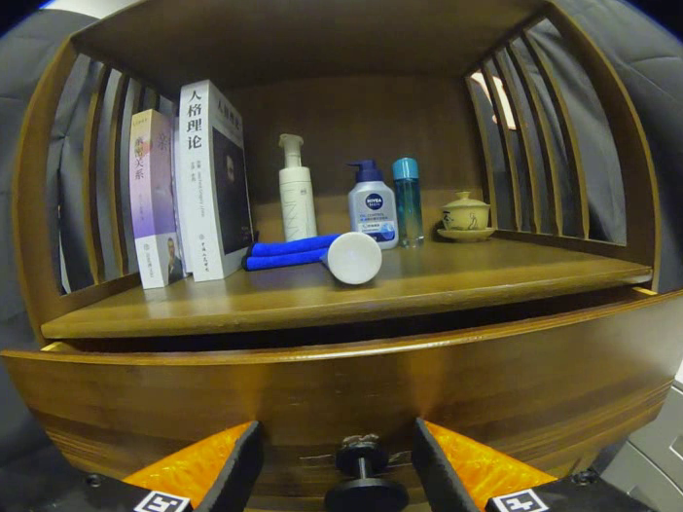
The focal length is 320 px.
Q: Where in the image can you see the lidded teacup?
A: (x=465, y=215)
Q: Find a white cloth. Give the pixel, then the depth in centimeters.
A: not found
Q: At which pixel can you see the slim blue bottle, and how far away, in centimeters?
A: (x=407, y=202), 41.5 cm
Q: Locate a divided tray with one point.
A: not in frame
